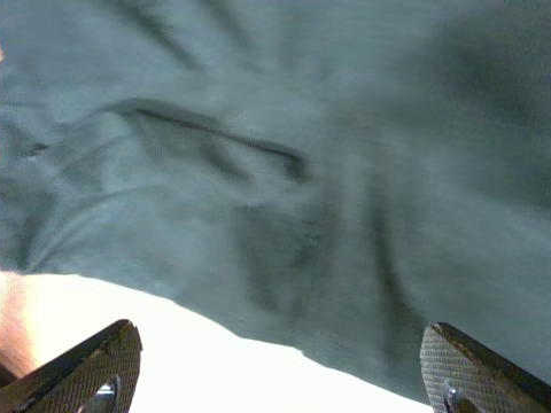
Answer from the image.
Operator: Along the approach vector, what's the offset from the TCP to the black garment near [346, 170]?
Robot: 0.081 m
Operator: If you want to line up with the black garment, is it a left or a right move?
Robot: Right
Operator: How far is the black garment displaced vertically from the end effector's aim, in the end effector frame?
Robot: 0.018 m up
